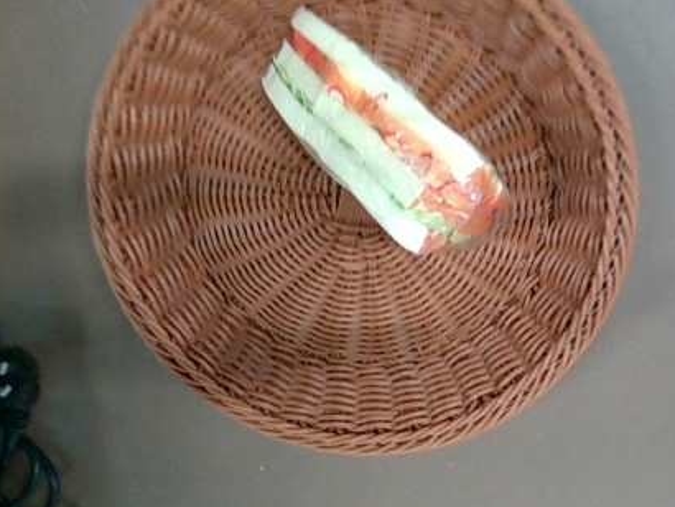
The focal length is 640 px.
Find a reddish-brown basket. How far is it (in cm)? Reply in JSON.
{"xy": [341, 343], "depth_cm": 40.7}
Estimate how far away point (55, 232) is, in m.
0.41
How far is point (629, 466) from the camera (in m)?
0.44
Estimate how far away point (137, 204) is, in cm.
35.9
